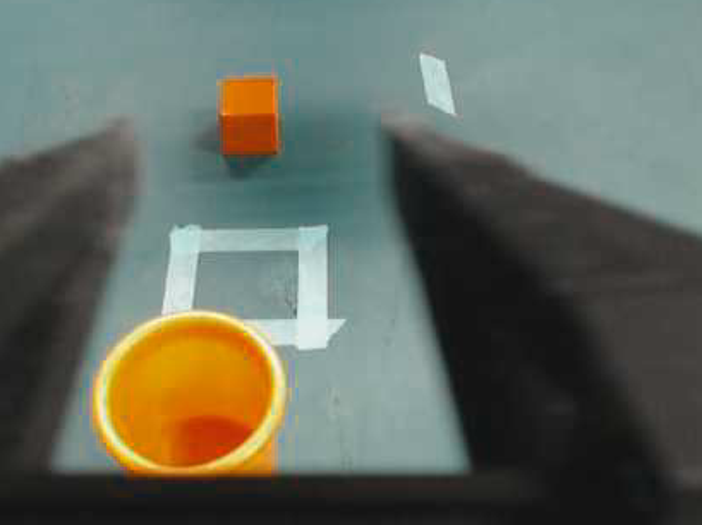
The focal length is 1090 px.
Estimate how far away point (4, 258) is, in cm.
10.7
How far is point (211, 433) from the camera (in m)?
0.36
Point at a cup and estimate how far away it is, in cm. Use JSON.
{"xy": [189, 397], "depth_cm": 35.3}
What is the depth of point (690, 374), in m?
0.09
